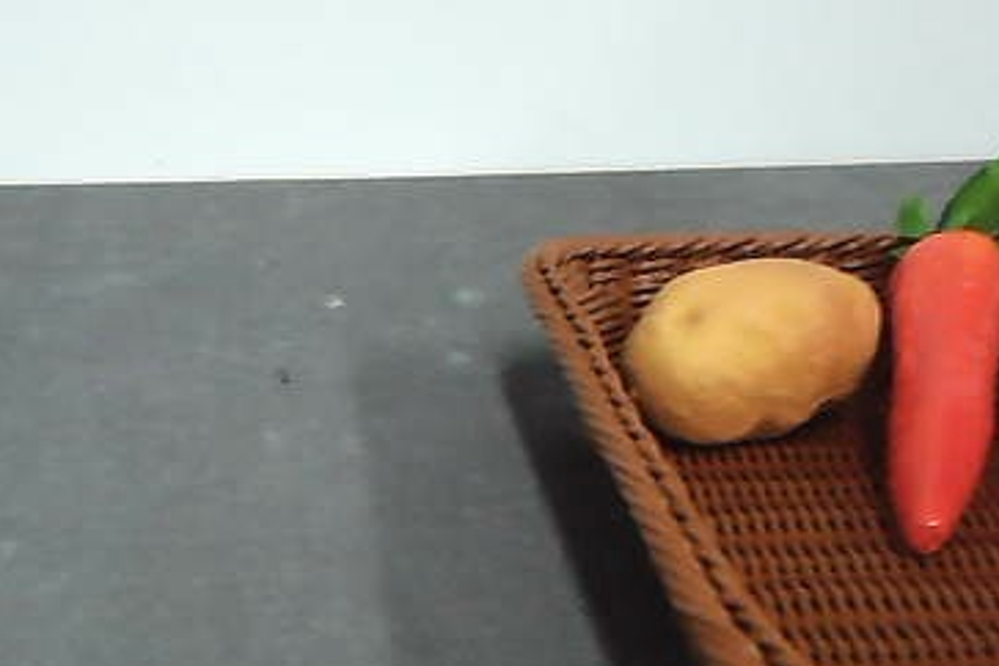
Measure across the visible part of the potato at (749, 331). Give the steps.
True size ≈ 6.0 cm
Edges: (740, 264), (765, 435)
Apparent size = √((765 - 740)² + (435 - 264)²) = 173 px
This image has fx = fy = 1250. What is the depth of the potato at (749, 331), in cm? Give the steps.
Depth = focal length × true size / apparent size = 1250 × 6.0 / 173 = 43.4 cm
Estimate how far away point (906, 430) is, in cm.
39.7
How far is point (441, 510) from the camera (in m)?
0.43
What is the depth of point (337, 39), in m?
0.73
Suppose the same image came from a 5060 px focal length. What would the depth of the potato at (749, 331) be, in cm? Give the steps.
Depth = focal length × true size / apparent size = 5060 × 6.0 / 173 = 175.5 cm
